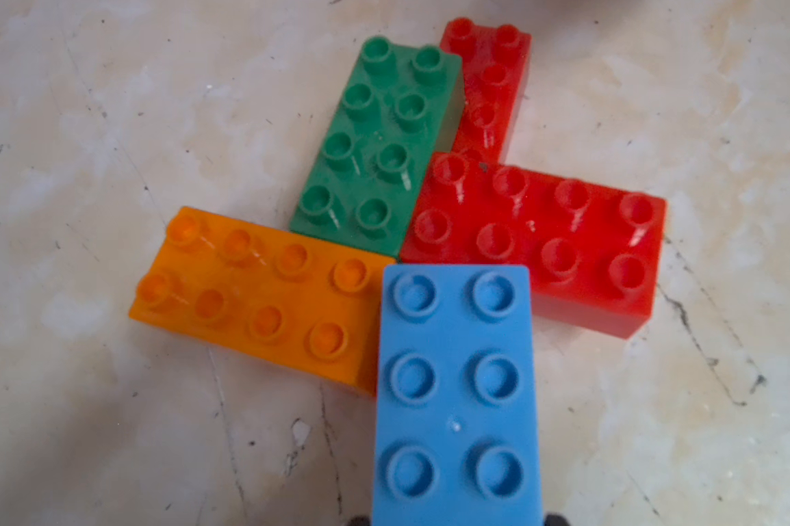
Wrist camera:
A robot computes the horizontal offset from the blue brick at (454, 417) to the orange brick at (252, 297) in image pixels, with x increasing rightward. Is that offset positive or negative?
Negative
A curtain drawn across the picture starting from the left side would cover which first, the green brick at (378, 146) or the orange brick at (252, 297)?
The orange brick
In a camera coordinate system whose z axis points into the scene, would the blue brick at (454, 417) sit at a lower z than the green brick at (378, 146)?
Yes
